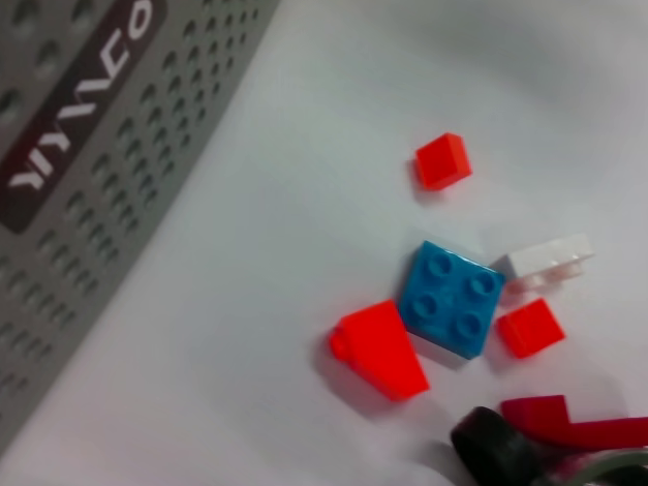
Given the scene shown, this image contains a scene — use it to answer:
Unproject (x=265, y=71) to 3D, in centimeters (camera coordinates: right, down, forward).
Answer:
(-2.3, -6.7, 24.7)

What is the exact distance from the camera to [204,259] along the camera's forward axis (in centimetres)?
22.0

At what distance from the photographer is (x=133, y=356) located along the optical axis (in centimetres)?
20.7

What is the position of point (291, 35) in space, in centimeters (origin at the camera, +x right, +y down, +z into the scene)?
(-1.3, -8.3, 25.4)

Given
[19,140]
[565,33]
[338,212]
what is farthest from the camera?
[565,33]

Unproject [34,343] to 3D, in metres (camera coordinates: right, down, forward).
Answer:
(-0.072, 0.025, 0.158)

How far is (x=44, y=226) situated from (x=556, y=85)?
0.697 ft

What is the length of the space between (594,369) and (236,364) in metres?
0.127

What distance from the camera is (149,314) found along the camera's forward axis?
0.212 metres

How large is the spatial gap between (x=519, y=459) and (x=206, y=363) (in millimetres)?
102

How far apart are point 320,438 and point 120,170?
109 mm

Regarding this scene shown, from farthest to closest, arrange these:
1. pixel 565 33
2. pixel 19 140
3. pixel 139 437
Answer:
pixel 565 33, pixel 139 437, pixel 19 140

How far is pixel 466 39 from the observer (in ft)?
0.870

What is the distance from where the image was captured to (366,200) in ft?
0.774

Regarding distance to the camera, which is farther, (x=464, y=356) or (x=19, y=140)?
(x=464, y=356)

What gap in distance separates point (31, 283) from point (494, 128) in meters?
0.183

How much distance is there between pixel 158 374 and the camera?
0.206 m

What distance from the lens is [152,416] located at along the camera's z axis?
7.95 inches

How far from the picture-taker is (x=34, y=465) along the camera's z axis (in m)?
0.193

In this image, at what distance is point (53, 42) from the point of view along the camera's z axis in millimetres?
102

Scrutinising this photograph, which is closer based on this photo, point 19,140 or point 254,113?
point 19,140

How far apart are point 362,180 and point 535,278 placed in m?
0.072

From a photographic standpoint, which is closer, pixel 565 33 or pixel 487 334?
pixel 487 334
